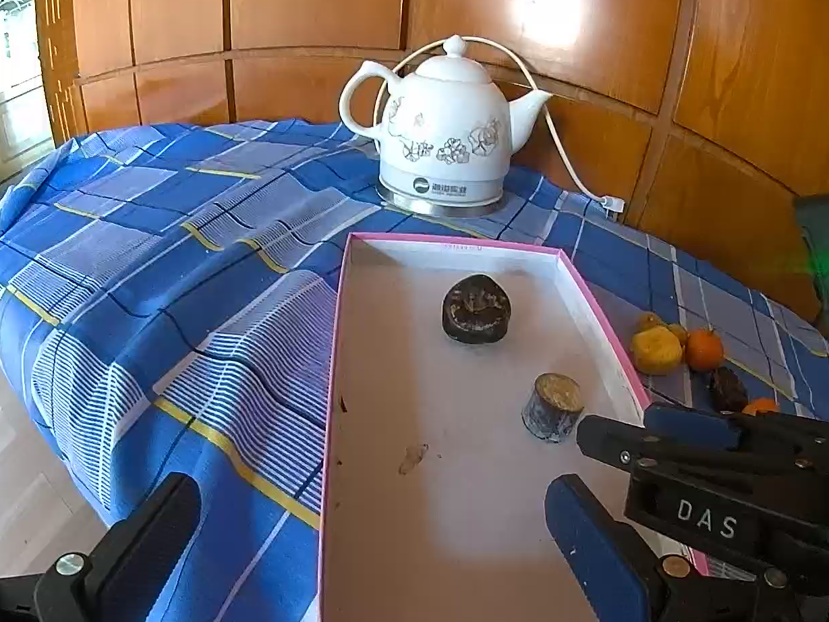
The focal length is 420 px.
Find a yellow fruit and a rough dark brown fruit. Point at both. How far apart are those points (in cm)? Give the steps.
Yellow fruit: at (653, 350), depth ≈ 26.4 cm
Rough dark brown fruit: at (474, 307), depth ≈ 26.8 cm
Difference across the image ≈ 15.0 cm
Depth difference = 26.8 - 26.4 = 0.4 cm
Distance = sqrt(difference across the image^2 + depth difference^2) = sqrt(15.0^2 + 0.4^2) = 15.0 cm
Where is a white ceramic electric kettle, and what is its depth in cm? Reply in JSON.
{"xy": [448, 134], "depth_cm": 36.4}
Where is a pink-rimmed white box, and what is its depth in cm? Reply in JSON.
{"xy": [444, 573], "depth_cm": 17.0}
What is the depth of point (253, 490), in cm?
20.0
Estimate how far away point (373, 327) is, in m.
0.285
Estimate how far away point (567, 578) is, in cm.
16.5
